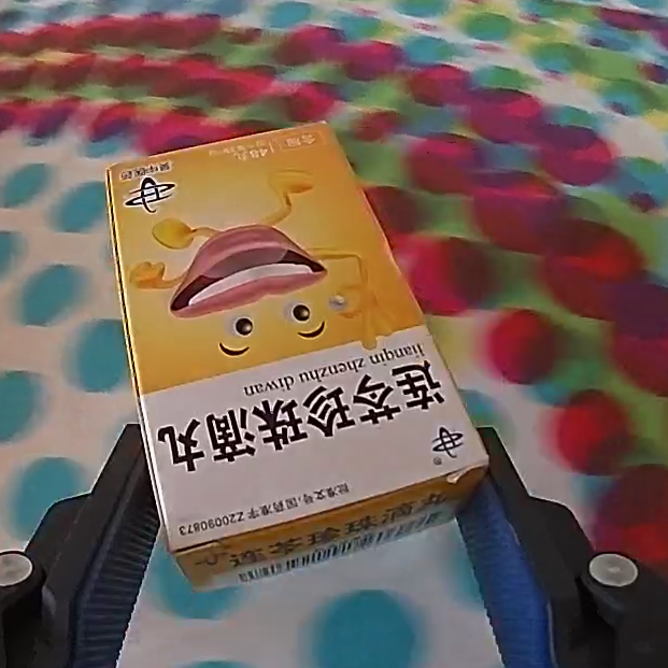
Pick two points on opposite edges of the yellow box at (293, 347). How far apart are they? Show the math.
True size ≈ 4.9 cm
Edges: (135, 383), (423, 319)
Size in the image = √((423 - 135)² + (383 - 319)²) = 295 px
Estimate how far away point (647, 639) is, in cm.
6.2
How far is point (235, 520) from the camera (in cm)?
9.0
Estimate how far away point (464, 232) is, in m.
0.191
